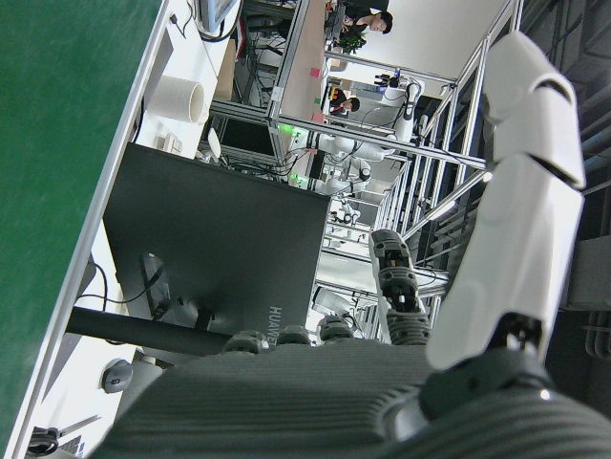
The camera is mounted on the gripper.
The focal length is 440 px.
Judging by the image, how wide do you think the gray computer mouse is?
0.082 m
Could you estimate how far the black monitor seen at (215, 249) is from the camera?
0.612 m
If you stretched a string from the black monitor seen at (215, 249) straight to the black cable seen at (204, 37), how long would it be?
0.699 m
